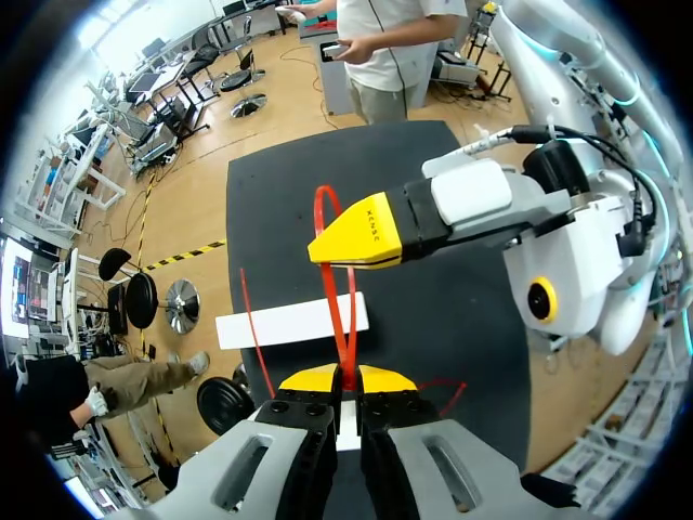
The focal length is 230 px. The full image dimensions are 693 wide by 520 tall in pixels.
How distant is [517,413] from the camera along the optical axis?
0.400 metres

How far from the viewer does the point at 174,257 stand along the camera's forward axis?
4.430ft

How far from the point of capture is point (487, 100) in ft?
5.305

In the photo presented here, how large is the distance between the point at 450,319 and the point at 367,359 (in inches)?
7.96

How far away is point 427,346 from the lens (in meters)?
0.457

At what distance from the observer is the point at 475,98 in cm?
161.6

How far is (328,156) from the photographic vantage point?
0.558m

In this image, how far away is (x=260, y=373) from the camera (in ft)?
1.481

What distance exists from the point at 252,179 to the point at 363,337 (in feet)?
1.622

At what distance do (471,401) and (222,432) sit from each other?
102.2 centimetres

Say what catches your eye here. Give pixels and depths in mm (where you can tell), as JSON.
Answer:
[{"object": "thin red plastic cable tie", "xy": [347, 349]}, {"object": "black table", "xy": [280, 216], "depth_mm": 526}]

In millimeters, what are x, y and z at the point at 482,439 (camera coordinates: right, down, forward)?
(335, 441, 392)

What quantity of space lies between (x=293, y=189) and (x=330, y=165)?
4.49 inches

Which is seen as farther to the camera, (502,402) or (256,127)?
(256,127)

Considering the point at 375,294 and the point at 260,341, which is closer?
the point at 260,341

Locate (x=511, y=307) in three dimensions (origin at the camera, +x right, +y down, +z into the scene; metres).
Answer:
(0.396, 0.097, 0.463)

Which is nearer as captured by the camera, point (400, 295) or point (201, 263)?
point (400, 295)

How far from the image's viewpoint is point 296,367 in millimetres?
455
